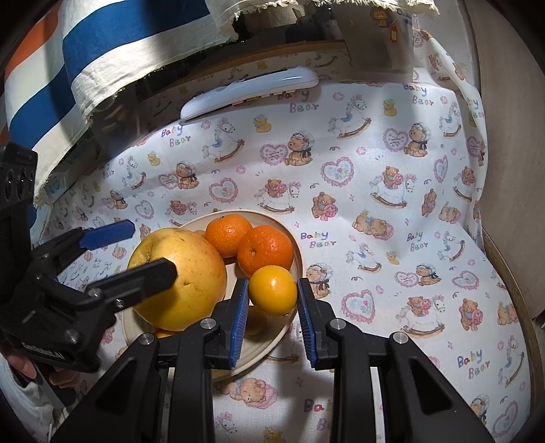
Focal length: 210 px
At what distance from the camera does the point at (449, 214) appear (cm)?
The distance between the camera and the point at (449, 214) comes out to 20.4 cm.
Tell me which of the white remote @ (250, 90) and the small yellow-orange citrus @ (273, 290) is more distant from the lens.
Comparing how far the white remote @ (250, 90) and the small yellow-orange citrus @ (273, 290) are from the camera, the farther is the white remote.
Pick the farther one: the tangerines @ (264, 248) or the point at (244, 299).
In terms of distance to the camera, between the tangerines @ (264, 248) and the point at (244, 299) the larger belongs to the tangerines @ (264, 248).
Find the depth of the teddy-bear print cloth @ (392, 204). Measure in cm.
The picture puts the teddy-bear print cloth @ (392, 204) at a depth of 19.8 cm.
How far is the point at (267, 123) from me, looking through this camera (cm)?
The point at (267, 123) has a depth from the camera of 18.2 cm.
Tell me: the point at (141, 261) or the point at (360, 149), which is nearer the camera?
In the comparison between the point at (141, 261) and the point at (360, 149), the closer to the camera is the point at (141, 261).
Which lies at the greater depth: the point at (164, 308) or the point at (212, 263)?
Between the point at (212, 263) and the point at (164, 308), the one that lies farther from the camera is the point at (212, 263).
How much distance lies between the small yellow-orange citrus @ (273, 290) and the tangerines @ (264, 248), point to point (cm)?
The segment joining the small yellow-orange citrus @ (273, 290) and the tangerines @ (264, 248) has a length of 6.3 cm.
